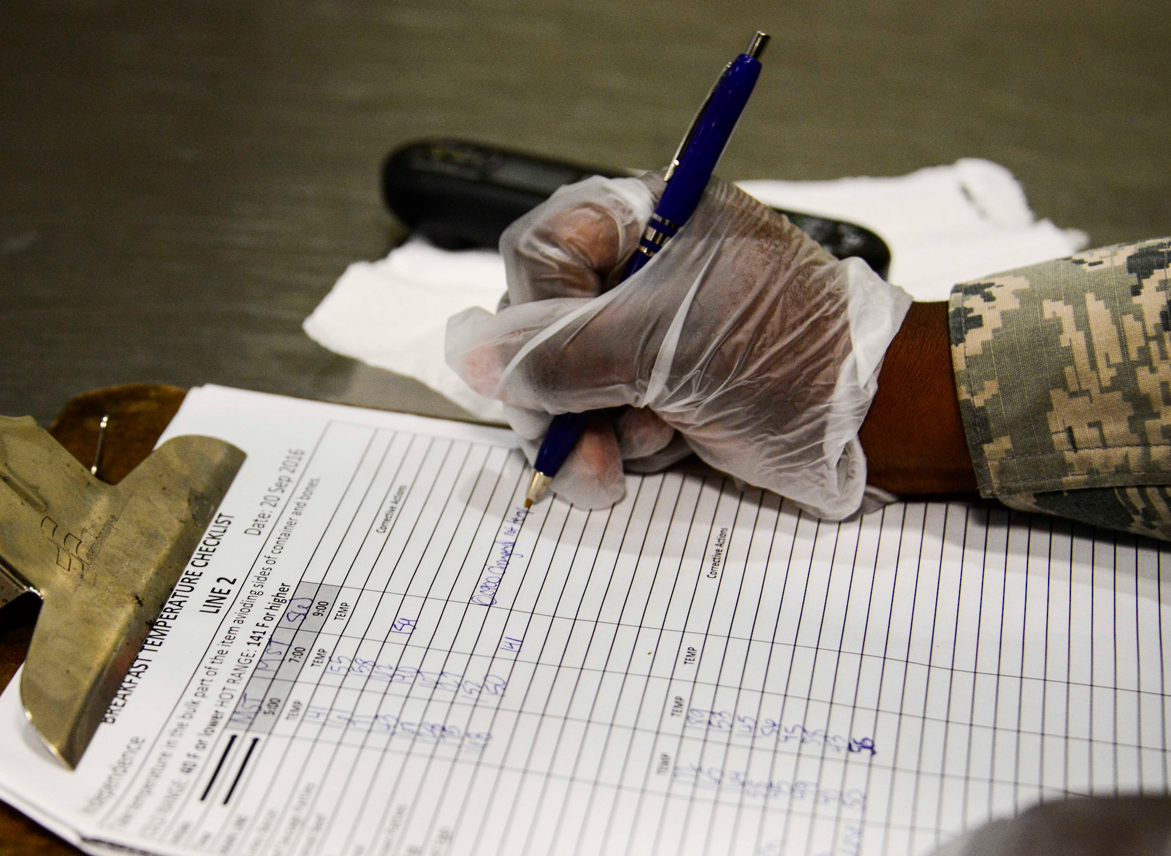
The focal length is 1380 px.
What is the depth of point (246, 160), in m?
0.536
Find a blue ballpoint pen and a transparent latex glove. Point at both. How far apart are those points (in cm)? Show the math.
Blue ballpoint pen: pixel (665, 220), depth ≈ 34.6 cm
Transparent latex glove: pixel (685, 345), depth ≈ 34.7 cm
Difference across the image ≈ 3.2 cm
Depth difference = 34.7 - 34.6 = 0.1 cm
Distance = √(difference across the image² + depth difference²) = √(3.2² + 0.1²) = 3.2 cm
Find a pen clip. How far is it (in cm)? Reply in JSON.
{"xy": [694, 125], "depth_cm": 34.4}
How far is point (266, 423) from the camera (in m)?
0.390
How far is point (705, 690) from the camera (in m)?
0.320
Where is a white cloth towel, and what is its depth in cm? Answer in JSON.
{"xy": [896, 211], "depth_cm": 50.2}
